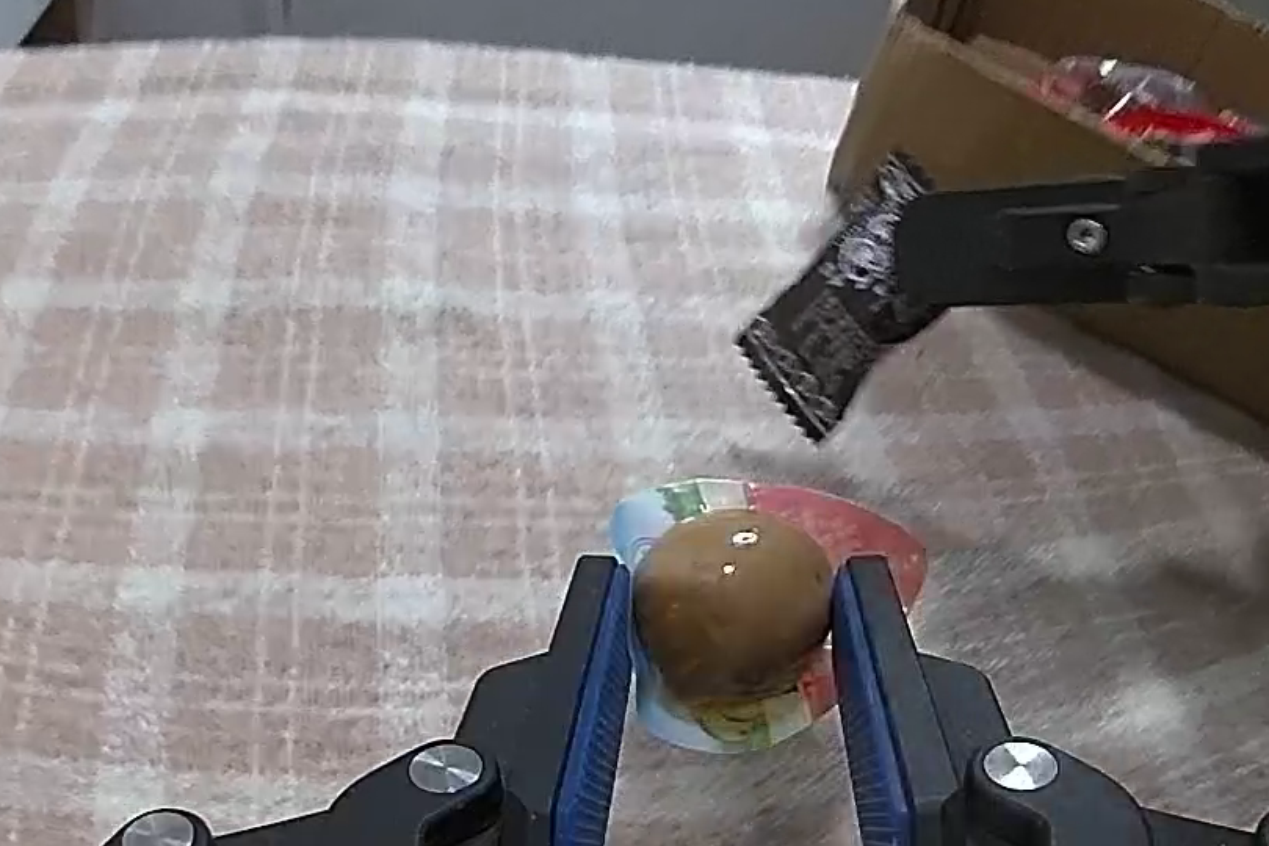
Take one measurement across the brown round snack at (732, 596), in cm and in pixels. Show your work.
Actual span ≈ 2.4 cm
Opposite edges: (725, 511), (741, 697)
Span in pixels = √((741 − 725)² + (697 − 511)²) = 187 px
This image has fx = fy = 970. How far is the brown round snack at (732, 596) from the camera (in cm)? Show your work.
Depth = focal length × actual span / span in pixels = 970 × 2.4 / 187 = 12.4 cm
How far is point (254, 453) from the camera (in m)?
0.174
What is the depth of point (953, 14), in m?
0.363
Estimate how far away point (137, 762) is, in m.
0.124
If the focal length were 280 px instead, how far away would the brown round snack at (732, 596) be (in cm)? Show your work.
Depth = focal length × actual span / span in pixels = 280 × 2.4 / 187 = 3.6 cm
